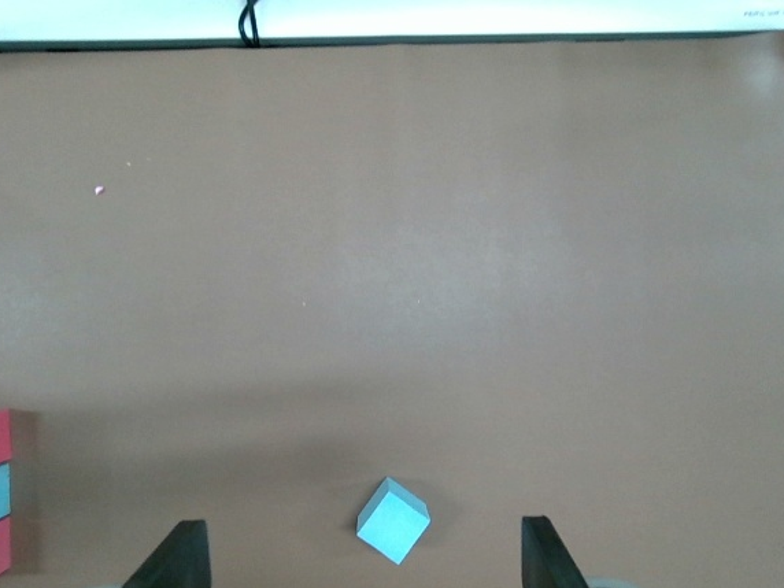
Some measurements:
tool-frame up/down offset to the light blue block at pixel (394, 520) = down: 19.6 centimetres
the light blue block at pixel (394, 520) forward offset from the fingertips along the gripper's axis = 39.9 centimetres
